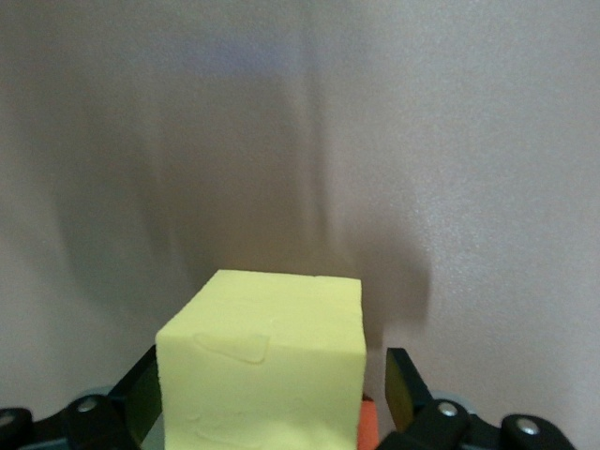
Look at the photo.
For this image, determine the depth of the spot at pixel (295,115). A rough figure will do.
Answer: 143 mm
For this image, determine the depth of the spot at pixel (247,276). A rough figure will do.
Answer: 153 mm
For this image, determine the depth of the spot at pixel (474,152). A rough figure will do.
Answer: 139 mm
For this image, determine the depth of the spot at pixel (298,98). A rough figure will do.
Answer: 141 mm
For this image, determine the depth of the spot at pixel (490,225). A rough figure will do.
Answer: 145 mm
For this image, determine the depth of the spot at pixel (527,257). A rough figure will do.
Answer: 146 mm
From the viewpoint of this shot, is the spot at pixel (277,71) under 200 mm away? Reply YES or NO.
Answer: YES
